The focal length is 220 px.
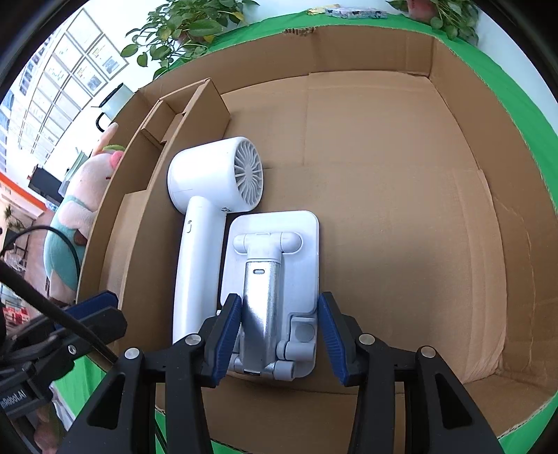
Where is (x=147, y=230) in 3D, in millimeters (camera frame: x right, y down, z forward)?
(-95, -8, 133)

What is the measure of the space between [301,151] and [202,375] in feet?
0.551

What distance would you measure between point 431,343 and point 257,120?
247 mm

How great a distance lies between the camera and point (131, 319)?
0.115 metres

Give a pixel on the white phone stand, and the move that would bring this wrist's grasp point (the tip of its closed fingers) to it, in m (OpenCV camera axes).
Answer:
(276, 279), offset (-0.003, -0.016, -0.012)

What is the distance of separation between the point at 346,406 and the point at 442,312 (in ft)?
0.280

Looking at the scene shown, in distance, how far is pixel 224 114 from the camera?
208 millimetres

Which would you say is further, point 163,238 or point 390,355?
point 163,238

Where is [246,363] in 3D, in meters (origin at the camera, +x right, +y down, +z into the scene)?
(-0.019, 0.067, 0.105)

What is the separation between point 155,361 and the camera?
6.5 cm

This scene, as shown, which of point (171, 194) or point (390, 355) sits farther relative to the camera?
point (171, 194)

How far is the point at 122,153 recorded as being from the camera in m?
0.177

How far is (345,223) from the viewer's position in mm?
138

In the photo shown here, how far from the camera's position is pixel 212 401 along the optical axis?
124 millimetres

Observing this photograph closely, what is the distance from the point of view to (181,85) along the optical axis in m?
0.226

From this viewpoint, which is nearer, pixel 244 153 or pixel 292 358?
pixel 292 358

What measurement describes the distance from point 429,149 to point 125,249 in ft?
0.881

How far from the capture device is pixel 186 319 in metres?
0.120
